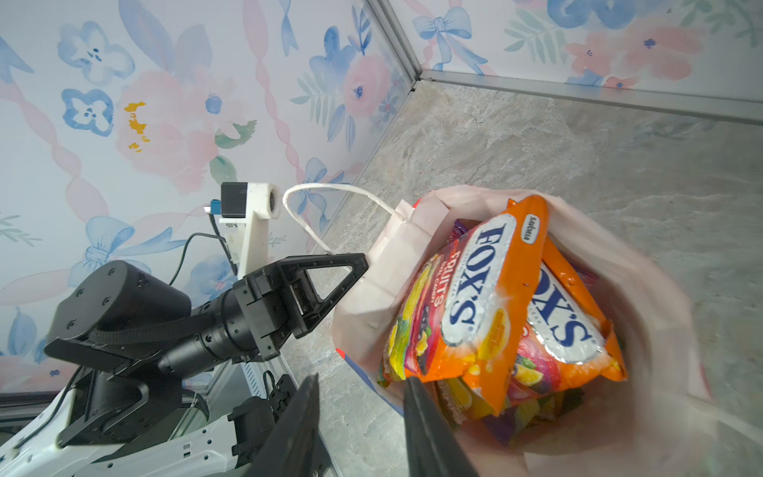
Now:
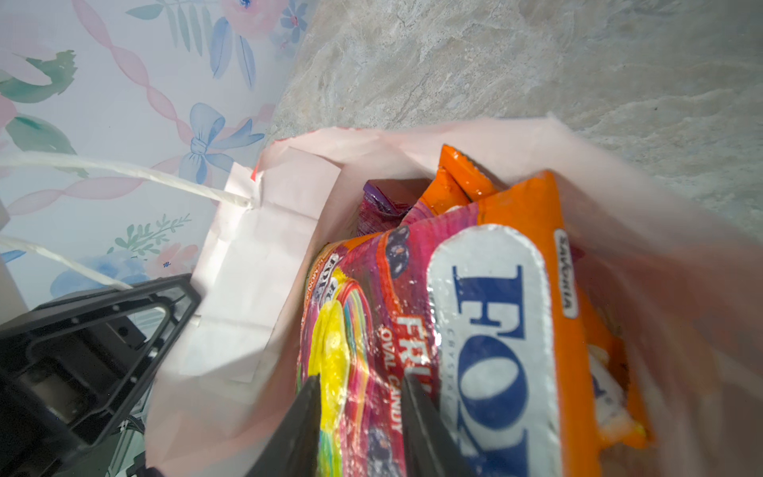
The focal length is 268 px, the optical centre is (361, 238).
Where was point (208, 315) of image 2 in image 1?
[368, 278]
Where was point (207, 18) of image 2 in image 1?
[333, 104]
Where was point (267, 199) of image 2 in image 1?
[412, 220]
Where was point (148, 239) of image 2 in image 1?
hidden
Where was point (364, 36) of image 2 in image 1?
[443, 125]
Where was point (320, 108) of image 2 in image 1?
[403, 170]
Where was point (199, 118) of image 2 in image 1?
[312, 168]
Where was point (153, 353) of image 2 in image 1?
[342, 289]
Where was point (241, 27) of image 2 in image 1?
[353, 110]
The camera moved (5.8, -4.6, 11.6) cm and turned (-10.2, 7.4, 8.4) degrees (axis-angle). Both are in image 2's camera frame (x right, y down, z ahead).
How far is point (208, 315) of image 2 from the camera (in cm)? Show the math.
Same point in image 1: (368, 278)
Lens distortion: small
Corrected for the turn = (368, 278) rotated by (10.2, -7.4, -8.4) degrees = (336, 231)
Shift in x = 336 - 208 = 128 px
Pixels from centre = 336 - 361 = -25 px
Depth = (focal length * move right - pixels from centre * move ahead) / shift = (268 * 5.8 - (-25) * 11.6) / 128 = (1554.4 - (-290)) / 128 = 1844.4 / 128 = 14.4 cm
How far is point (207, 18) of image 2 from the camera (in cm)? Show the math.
Same point in image 1: (333, 104)
Lens distortion: small, but non-square pixels can throw off triangulation
Estimated depth: about 43.3 cm
